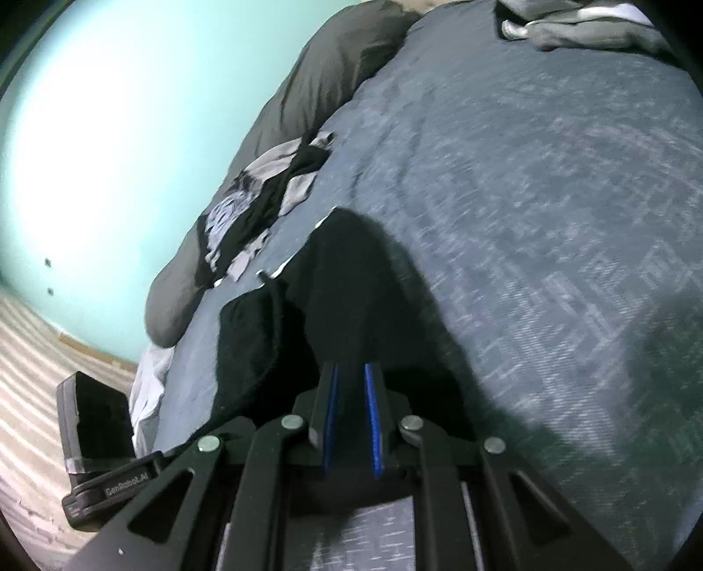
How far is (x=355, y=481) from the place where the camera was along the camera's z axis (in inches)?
4.37

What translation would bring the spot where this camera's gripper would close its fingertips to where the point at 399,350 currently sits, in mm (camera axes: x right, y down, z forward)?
(26, -9, 15)

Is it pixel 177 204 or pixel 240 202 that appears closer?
pixel 240 202

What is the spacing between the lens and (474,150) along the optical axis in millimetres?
191

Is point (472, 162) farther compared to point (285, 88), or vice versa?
point (285, 88)

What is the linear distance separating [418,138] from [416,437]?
31.4 centimetres

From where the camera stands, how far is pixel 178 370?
88.7cm

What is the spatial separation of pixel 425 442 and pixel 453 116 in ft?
1.026

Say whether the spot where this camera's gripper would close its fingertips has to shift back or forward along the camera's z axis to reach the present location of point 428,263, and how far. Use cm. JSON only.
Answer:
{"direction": "forward", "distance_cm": 5.8}

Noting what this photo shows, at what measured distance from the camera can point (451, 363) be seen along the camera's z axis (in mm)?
141

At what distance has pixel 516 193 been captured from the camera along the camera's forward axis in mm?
143

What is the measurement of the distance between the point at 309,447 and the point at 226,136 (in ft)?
4.026

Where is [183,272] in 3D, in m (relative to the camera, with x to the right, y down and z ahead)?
(-0.695, -0.117, 0.966)

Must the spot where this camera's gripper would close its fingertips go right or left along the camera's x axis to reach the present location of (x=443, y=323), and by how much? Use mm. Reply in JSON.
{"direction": "right", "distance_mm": 56}

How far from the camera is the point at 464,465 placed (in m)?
0.060

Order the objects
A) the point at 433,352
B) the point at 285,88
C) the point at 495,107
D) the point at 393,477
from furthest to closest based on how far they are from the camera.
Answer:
the point at 285,88
the point at 495,107
the point at 433,352
the point at 393,477

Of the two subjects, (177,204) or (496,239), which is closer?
(496,239)

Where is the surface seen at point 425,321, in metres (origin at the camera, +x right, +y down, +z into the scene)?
(0.048, 0.014, 0.170)

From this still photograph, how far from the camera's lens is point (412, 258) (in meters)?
0.202

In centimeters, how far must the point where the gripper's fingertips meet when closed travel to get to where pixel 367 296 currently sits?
6.2

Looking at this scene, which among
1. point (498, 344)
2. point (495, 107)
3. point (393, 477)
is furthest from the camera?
point (495, 107)

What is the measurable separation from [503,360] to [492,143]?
0.178 metres

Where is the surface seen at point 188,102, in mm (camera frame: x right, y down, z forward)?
(-691, -844, 753)

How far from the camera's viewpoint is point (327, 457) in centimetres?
6.8

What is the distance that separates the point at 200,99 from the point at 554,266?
4.232ft

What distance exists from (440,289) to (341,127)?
58.9 centimetres

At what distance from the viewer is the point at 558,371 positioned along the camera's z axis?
86mm
